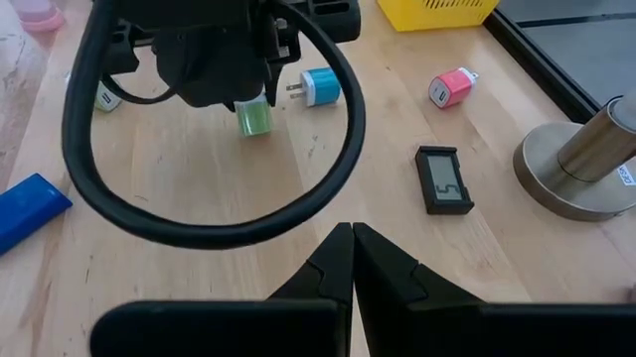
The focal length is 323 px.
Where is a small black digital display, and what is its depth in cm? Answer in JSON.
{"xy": [445, 179], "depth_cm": 27.5}
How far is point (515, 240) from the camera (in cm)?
26.0
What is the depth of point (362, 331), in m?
0.214
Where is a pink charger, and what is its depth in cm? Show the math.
Pixel: (452, 88)
Endpoints: (447, 71), (460, 102)
Size in pixels = sqrt((460 - 447)^2 + (102 - 71)^2) = 34 px
True size: about 3.4 cm
Depth = focal length * true size / size in pixels = 323 * 3.4 / 34 = 32.3 cm
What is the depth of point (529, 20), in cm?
207.7
